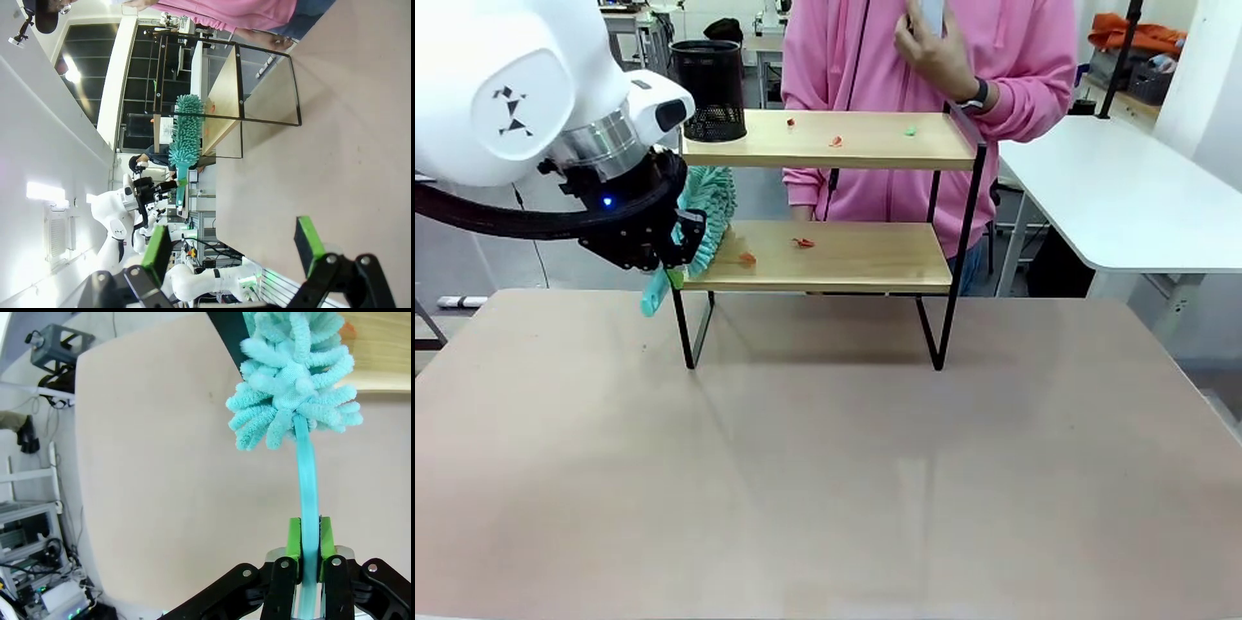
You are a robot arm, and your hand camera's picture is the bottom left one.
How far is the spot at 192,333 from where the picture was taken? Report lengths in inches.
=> 13.1
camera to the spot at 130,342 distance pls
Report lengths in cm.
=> 32.9
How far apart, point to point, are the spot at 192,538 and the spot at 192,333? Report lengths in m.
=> 0.338
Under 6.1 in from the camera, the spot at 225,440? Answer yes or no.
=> no
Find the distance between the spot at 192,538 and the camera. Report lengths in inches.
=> 14.3
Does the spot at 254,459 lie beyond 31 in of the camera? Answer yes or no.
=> no
